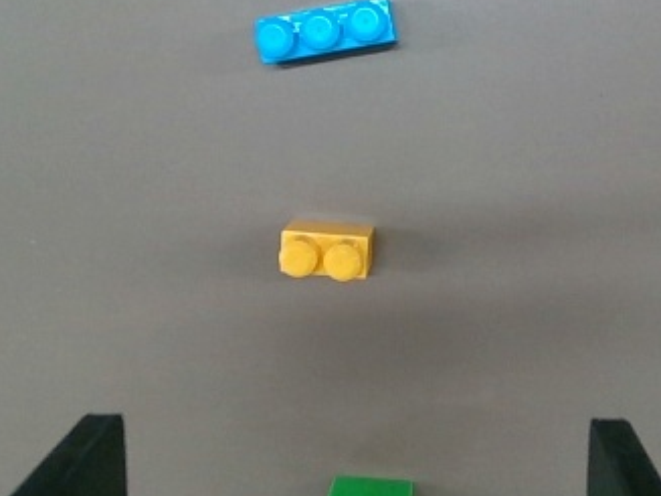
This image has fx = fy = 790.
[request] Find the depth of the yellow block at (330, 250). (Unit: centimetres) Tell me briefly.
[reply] The distance between the lens and the yellow block at (330, 250) is 54.9 centimetres.
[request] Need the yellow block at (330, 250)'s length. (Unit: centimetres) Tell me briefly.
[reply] Judging from the image, the yellow block at (330, 250) is about 6.3 centimetres long.
